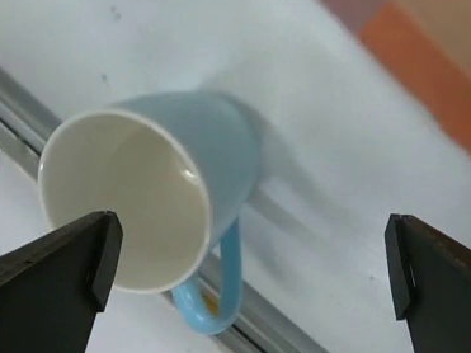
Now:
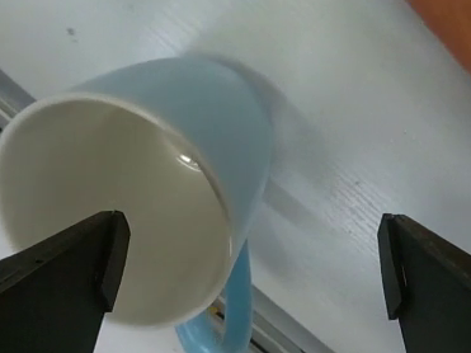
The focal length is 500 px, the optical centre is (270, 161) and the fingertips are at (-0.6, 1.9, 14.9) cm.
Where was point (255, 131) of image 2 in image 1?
[242, 147]
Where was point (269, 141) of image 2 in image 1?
[256, 157]
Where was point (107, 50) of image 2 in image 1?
[132, 91]
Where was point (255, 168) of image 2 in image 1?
[238, 173]
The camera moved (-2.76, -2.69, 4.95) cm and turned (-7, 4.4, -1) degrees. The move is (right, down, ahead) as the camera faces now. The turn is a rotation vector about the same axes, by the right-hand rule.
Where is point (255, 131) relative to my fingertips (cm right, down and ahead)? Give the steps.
Same point in image 1: (242, 147)
Lens distortion: small
Corrected for the turn = (242, 147) rotated by (7, -4.4, 1) degrees = (203, 84)
Disparity in x = 203 - 255 = -52 px
Pixels from centre = 203 - 270 = -67 px
Depth = (focal length · move right - pixels from centre · move ahead) / disparity = (500 · (-2.76) - (-67) · 4.95) / (-52) = (-1380 - (-331.65)) / (-52) = -1048.35 / (-52) = 20.2 cm
Right of the camera = (x - centre x) · depth / focal length = (255 - 270) · 20.2 / 500 = -0.6 cm
Down from the camera = (y - centre y) · depth / focal length = (131 - 161) · 20.2 / 500 = -1.2 cm
From the fingertips = (right, down, depth) - fingertips = (-0.6, -1.2, 20.2) - (-0.6, 1.9, 14.9) = (0.0, -3.1, 5.3) cm
Is that point where the fingertips would close? no
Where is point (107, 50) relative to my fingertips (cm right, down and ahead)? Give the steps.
Same point in image 1: (132, 91)
Lens distortion: small
Corrected for the turn = (132, 91) rotated by (7, -4.4, 1) degrees = (87, 22)
Disparity in y = 22 - 50 = -28 px
Pixels from centre = 22 - 161 = -139 px
Depth = (focal length · move down - pixels from centre · move ahead) / disparity = (500 · (-2.69) - (-139) · 4.95) / (-28) = (-1345 - (-688.05)) / (-28) = -656.95 / (-28) = 23.5 cm
Right of the camera = (x - centre x) · depth / focal length = (107 - 270) · 23.5 / 500 = -7.7 cm
Down from the camera = (y - centre y) · depth / focal length = (50 - 161) · 23.5 / 500 = -5.2 cm
From the fingertips = (right, down, depth) - fingertips = (-7.7, -5.2, 23.5) - (-0.6, 1.9, 14.9) = (-7.1, -7.1, 8.6) cm
Is that point where the fingertips would close? no
